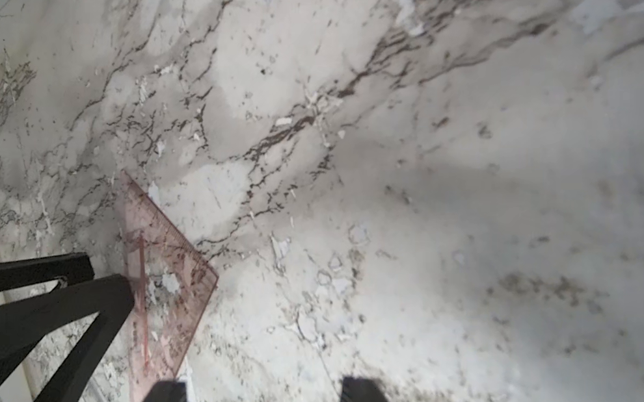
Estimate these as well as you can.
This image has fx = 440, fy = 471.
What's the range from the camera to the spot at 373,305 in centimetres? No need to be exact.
Depth: 13 cm.

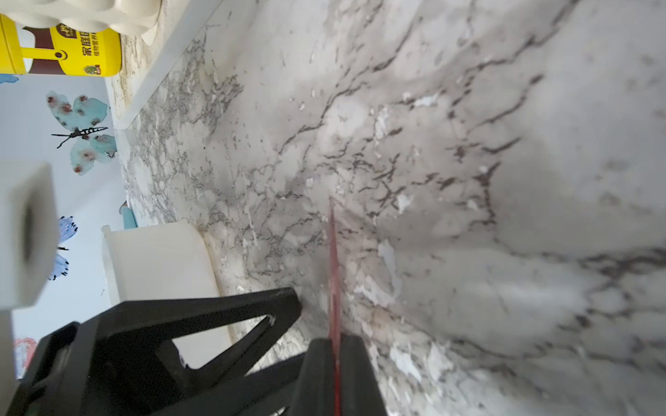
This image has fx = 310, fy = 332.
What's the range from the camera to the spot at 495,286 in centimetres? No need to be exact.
Depth: 8 cm.

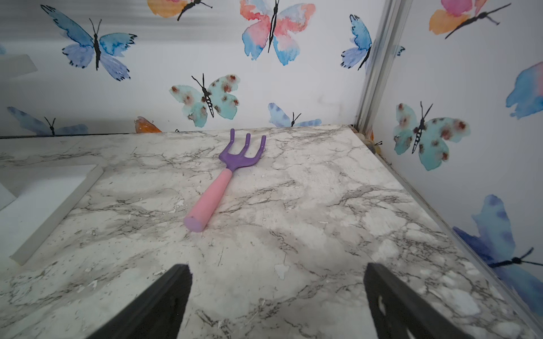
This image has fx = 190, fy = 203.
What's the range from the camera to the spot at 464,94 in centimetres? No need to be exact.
Depth: 28 cm.

